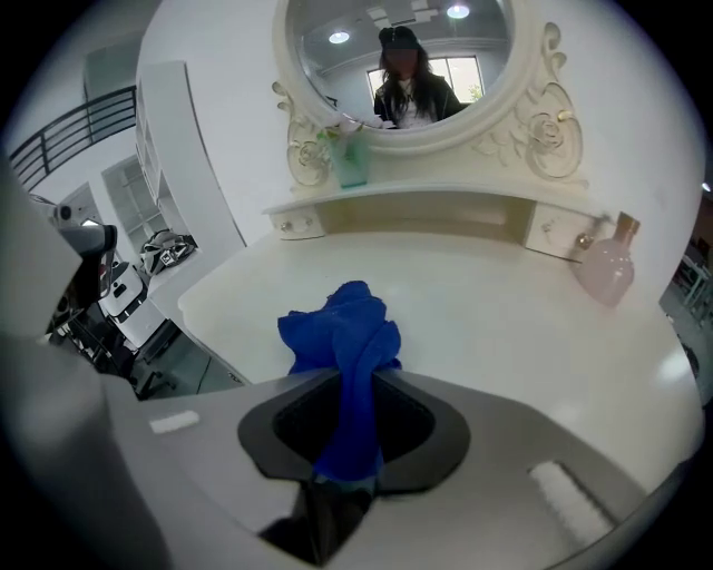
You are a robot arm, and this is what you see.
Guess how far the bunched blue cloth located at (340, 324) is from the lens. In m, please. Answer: about 0.115 m
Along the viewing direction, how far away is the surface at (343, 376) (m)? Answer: about 0.095 m
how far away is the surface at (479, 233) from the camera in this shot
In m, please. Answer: about 0.251 m
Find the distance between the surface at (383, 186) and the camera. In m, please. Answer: about 0.257 m
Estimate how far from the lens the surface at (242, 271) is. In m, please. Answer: about 0.336 m
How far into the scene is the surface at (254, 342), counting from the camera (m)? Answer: about 0.167 m
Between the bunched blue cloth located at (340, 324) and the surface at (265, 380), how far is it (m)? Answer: about 0.094 m
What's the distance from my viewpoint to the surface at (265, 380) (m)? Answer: about 0.129 m
